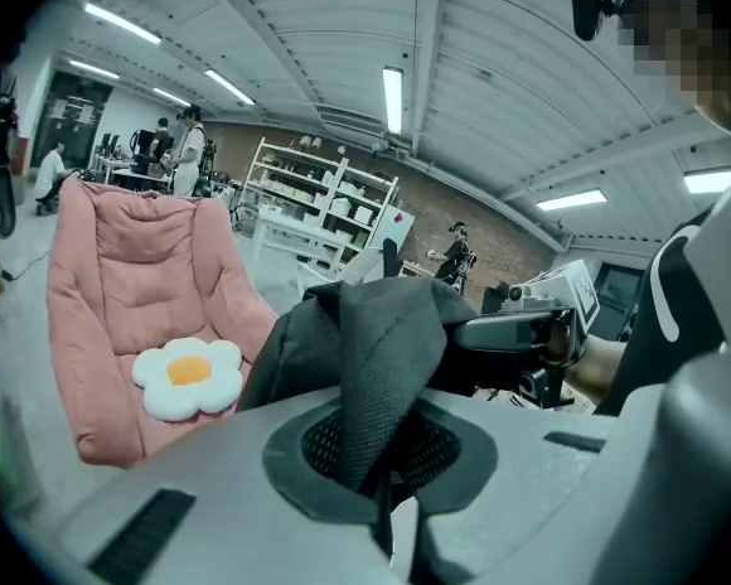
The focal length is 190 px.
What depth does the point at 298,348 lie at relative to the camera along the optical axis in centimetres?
10.9

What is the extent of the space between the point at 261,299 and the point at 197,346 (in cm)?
28.2

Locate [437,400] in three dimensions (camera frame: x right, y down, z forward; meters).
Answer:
(0.034, 0.051, 0.080)

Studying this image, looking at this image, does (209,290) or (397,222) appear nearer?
(209,290)

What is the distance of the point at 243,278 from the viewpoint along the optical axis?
26.22 inches

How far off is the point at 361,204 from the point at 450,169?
1960 millimetres

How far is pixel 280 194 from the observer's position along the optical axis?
3.397 m

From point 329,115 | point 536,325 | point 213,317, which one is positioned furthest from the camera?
point 329,115

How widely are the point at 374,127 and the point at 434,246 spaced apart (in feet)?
8.297

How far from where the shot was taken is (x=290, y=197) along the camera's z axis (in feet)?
11.113

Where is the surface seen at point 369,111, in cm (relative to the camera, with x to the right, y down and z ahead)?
(5.8, -303.7, 246.0)

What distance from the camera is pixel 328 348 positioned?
0.109 meters

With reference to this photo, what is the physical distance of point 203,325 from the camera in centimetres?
60.4

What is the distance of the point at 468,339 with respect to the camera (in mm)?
145

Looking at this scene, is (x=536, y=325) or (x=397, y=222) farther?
(x=397, y=222)

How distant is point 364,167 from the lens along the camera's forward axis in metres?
3.424

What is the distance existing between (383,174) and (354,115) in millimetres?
1213

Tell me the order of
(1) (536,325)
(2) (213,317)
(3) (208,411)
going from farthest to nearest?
(2) (213,317) > (3) (208,411) > (1) (536,325)

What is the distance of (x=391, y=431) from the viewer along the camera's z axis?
7.8 cm

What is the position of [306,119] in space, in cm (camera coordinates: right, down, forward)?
(-126.6, -367.5, 310.3)

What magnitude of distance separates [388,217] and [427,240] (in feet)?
3.346

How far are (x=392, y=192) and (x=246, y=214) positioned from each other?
9.595 feet
